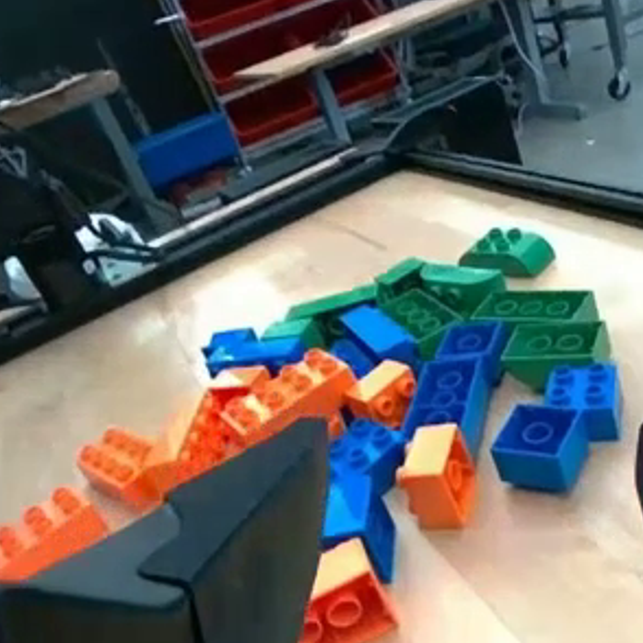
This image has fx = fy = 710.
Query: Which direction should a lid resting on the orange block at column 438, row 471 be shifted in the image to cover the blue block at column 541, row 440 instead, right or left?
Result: right
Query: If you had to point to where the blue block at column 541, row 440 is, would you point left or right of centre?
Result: right
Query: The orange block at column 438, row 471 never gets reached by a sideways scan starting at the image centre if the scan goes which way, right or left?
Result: left
